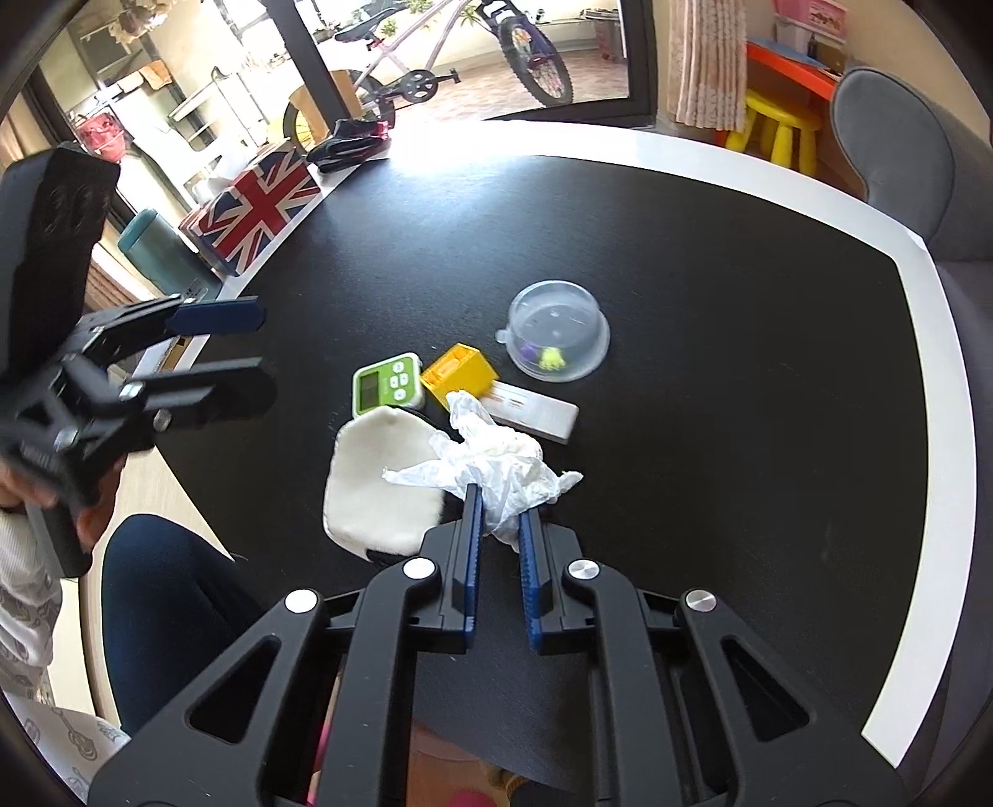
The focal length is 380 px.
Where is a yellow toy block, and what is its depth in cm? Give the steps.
Pixel: (463, 368)
Endpoints: (436, 397), (484, 357)
Apparent span = √((484 − 436)² + (397 − 357)²) = 62 px
Physical span ≈ 3.2 cm
Depth = focal length × physical span / apparent span = 380 × 3.2 / 62 = 19.6 cm
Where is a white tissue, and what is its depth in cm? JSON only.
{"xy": [494, 458], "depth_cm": 12.6}
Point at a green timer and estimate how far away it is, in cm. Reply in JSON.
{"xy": [391, 382], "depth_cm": 22.8}
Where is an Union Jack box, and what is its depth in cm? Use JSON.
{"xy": [233, 228], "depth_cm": 33.6}
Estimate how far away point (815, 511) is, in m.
0.14
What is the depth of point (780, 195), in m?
0.24
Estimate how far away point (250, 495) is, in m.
0.23
